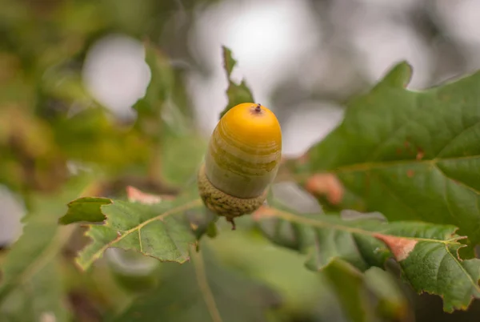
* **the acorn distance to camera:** 0.159 m
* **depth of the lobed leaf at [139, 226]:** 0.160 m
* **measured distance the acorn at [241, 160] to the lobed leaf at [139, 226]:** 0.027 m
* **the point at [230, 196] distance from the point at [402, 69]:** 0.076 m
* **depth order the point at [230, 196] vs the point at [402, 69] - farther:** the point at [402, 69]
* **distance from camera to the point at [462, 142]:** 0.193 m
